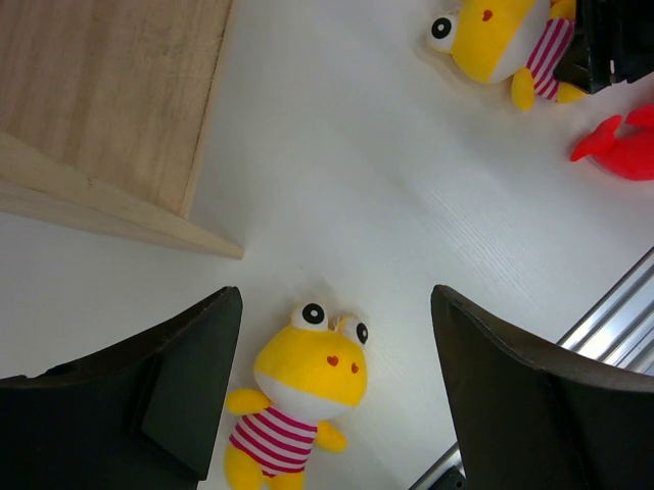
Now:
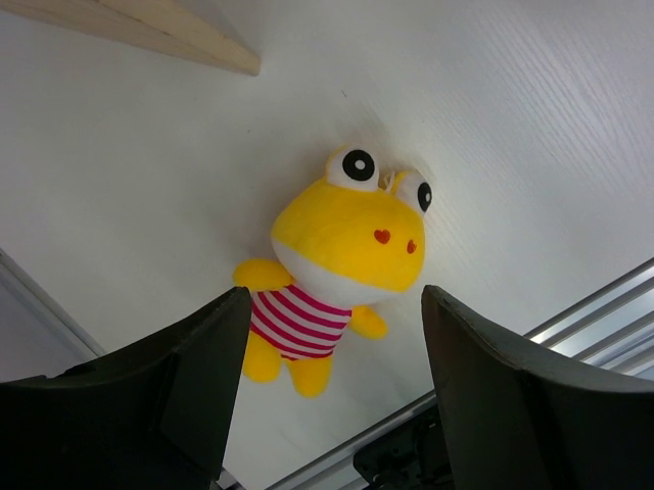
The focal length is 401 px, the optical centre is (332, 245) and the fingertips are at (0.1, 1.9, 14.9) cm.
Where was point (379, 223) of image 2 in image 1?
[330, 351]
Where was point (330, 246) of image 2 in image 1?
[296, 370]
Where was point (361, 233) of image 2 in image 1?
[317, 359]
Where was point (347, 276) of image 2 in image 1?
[311, 392]
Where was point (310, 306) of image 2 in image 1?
[284, 423]
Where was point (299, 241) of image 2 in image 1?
[274, 369]
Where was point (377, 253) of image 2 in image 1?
[331, 373]
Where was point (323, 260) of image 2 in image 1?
[292, 382]
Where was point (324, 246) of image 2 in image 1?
[292, 371]
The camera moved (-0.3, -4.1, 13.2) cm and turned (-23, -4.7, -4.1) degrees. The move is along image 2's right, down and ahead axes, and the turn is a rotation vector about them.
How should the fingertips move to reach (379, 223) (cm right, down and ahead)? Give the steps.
Match in image 1: (330, 351)
Lens distortion: small, but there's too little parallax to triangulate reliably
Depth ≈ 27.7 cm
Right of the camera = (x - centre x) * depth / focal length = (379 - 332) * 27.7 / 401 = 3.2 cm
Down from the camera = (y - centre y) * depth / focal length = (223 - 245) * 27.7 / 401 = -1.5 cm
From the fingertips = (right, down, depth) - fingertips = (3.2, -1.5, 27.7) - (0.1, 1.9, 14.9) = (3.1, -3.4, 12.8) cm
Between the fingers? no
